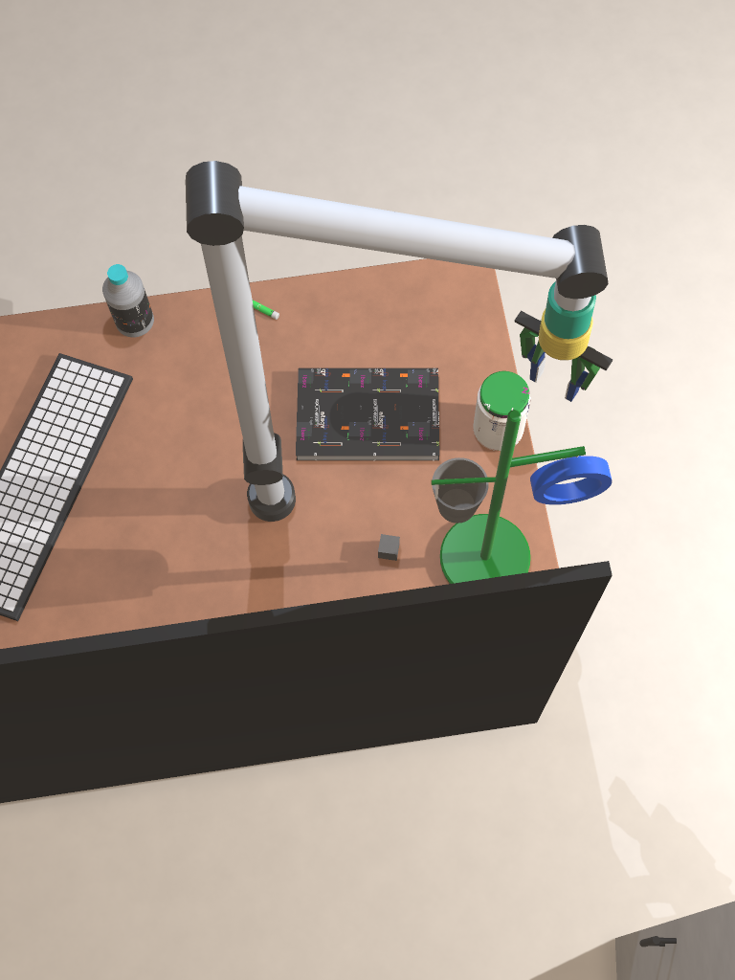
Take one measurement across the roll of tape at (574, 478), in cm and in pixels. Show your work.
Physical size ≈ 10.1 cm
Opposite edges: (532, 487), (610, 472)
Size in the image = √((610 − 532)² + (487 − 472)²) = 79 px
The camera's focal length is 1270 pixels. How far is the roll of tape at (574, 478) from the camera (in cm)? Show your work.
Distance from the camera = focal length × physical size / size in the image = 1270 × 10.1 / 79 = 162.4 cm
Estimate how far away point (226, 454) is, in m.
2.022
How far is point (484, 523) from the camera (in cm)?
195.5
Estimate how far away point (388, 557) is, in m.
1.942
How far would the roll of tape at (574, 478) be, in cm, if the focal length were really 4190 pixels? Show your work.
Distance from the camera = focal length × physical size / size in the image = 4190 × 10.1 / 79 = 535.7 cm
